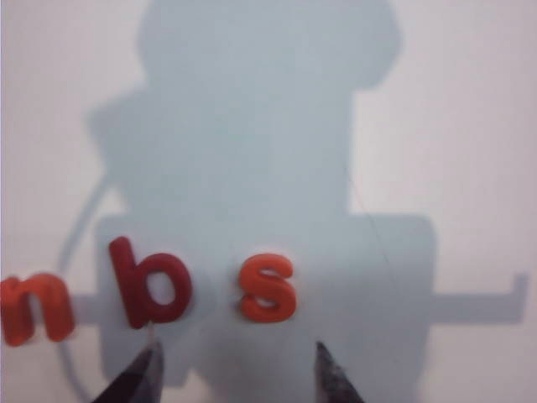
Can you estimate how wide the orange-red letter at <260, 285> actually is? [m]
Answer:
From the image, the width of the orange-red letter at <260, 285> is estimated at 0.017 m.
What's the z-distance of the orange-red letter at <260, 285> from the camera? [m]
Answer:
Looking through the camera, the orange-red letter at <260, 285> is about 0.132 m away.
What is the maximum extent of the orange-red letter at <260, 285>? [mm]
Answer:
Physically, the orange-red letter at <260, 285> is about 24 mm in length.
